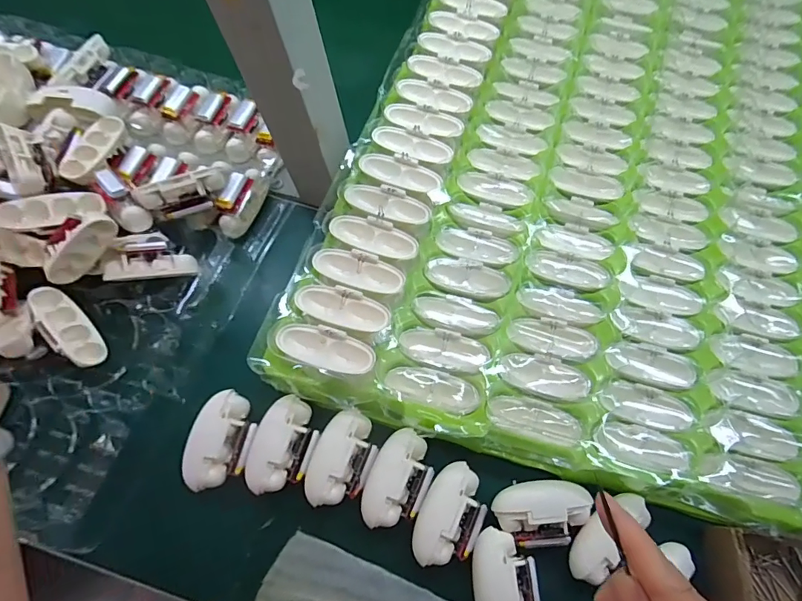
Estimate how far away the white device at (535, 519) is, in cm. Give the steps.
Opposite edges: (490, 508), (592, 508)
Actual size: about 6.7 cm
Size in the image = 592 - 490 = 102 px
Focal length: about 450 px
Distance from the camera = focal length * actual size / size in the image = 450 * 6.7 / 102 = 29.6 cm
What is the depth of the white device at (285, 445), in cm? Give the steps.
Opposite edges: (291, 395), (257, 495)
Actual size: about 7.2 cm
Size in the image = sqrt((291 - 257)^2 + (495 - 395)^2) = 106 px
Distance from the camera = focal length * actual size / size in the image = 450 * 7.2 / 106 = 30.6 cm
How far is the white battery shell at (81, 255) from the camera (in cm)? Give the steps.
Opposite edges: (43, 272), (118, 227)
Actual size: about 6.2 cm
Size in the image = sqrt((118 - 43)^2 + (272 - 227)^2) = 87 px
Distance from the camera = focal length * actual size / size in the image = 450 * 6.2 / 87 = 32.1 cm
